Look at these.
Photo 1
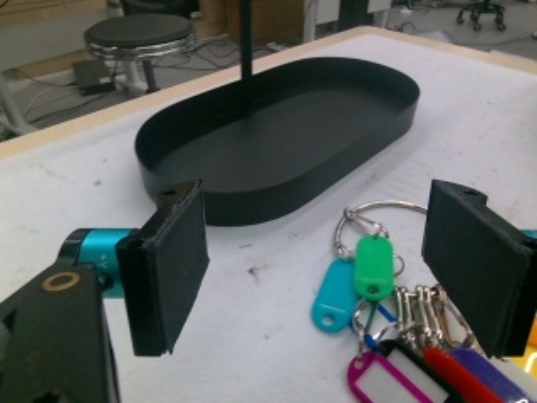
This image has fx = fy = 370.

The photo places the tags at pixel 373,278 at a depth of 198 mm.
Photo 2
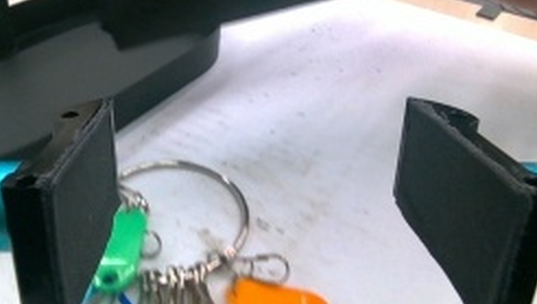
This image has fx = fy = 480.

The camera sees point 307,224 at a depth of 264 mm.
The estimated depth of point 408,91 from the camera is 389 mm.
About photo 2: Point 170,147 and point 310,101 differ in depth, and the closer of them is point 170,147.
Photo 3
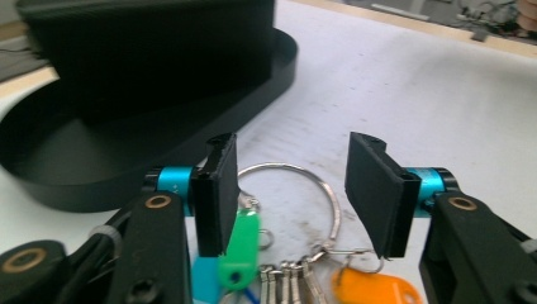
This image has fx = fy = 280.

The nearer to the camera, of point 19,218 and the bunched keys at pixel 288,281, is the bunched keys at pixel 288,281.
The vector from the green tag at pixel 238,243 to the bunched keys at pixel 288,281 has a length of 34 mm.
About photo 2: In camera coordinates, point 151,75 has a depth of 309 mm.
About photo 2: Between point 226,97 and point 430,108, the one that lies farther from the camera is point 226,97.
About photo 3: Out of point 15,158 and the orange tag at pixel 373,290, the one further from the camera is point 15,158.
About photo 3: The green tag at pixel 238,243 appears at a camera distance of 155 mm.
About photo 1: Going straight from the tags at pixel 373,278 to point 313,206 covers 85 mm.
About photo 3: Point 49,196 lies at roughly 171 mm from the camera.
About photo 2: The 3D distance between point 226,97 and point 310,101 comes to 64 mm.
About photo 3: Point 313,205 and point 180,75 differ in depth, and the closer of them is point 313,205.
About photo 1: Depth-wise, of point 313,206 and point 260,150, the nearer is point 313,206.
